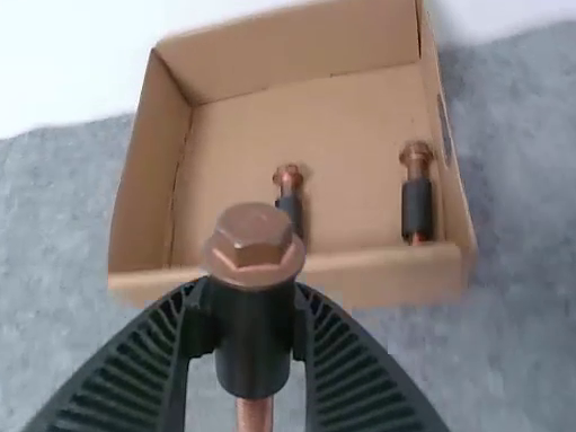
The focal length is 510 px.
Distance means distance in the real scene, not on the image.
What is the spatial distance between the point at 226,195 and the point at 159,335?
273mm

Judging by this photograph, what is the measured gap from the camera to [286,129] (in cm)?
39.1

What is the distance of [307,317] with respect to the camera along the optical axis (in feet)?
0.38

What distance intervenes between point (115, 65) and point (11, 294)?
7.81 inches

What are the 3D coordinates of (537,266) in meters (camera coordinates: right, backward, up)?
(0.140, -0.290, -0.029)

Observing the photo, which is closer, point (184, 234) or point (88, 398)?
point (88, 398)

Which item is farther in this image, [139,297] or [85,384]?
[139,297]

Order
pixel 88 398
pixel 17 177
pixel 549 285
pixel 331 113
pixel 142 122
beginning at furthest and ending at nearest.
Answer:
1. pixel 17 177
2. pixel 331 113
3. pixel 142 122
4. pixel 549 285
5. pixel 88 398

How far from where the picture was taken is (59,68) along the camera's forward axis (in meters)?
0.42

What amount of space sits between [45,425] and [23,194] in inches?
16.19

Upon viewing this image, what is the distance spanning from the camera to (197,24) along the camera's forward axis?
38.6cm

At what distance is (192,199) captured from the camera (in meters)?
0.38

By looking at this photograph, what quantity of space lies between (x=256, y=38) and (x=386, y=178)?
0.471 feet

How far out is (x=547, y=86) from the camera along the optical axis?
1.140 feet

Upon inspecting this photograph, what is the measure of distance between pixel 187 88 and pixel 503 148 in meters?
0.24

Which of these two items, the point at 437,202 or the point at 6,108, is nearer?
the point at 437,202

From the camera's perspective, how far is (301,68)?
1.282 feet

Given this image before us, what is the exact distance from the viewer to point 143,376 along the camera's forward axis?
9.3 centimetres

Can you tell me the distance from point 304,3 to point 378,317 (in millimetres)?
224

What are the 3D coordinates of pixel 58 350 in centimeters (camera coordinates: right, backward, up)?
(-15.9, -35.2, -9.3)

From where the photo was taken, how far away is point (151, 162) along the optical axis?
35.4cm

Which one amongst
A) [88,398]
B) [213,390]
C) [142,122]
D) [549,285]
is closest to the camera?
[88,398]

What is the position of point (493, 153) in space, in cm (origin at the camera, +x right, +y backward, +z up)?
(13.3, -33.3, 4.0)
